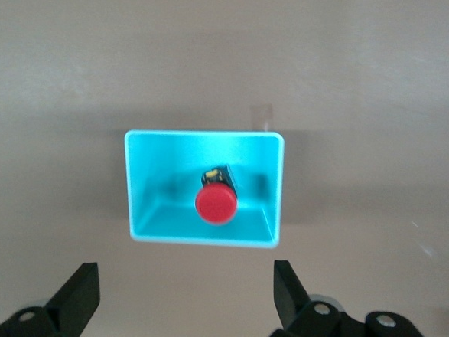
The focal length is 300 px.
**From the wrist camera, does the red-capped push button at (214, 204) show up left or right of the gripper? Answer in a sentence.**
It's right for the red-capped push button at (214, 204).

